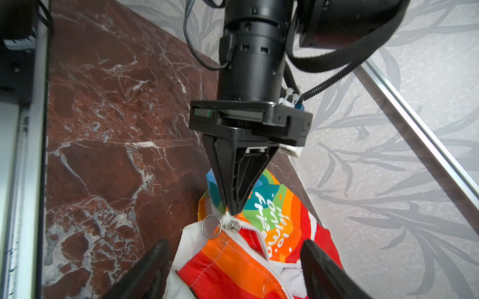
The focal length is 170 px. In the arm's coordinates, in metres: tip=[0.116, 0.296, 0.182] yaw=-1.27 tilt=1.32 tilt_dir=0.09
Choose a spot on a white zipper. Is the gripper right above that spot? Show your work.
White zipper: at (233, 224)
Where the gripper would land: (132, 289)
Offset right in the image ≈ 0.043 m
Offset up in the image ≈ 0.039 m
Image right, in the arm's axes = (cos(yaw), sin(yaw)) = (cos(-1.27), sin(-1.27)) = (0.296, -0.955)
Image up, in the arm's axes = (-sin(yaw), cos(yaw)) = (0.955, 0.296)
Move = offset right × image right + offset up × image up = 0.043 × (0.296, -0.955) + 0.039 × (0.955, 0.296) = (0.050, -0.030) m
Goal = tip + move = (0.116, 0.296) + (0.050, -0.030) = (0.166, 0.266) m
Distance to move = √(0.050² + (-0.030)²) = 0.058 m
Lined up (within 0.02 m)? 0.058 ≥ 0.02, so no
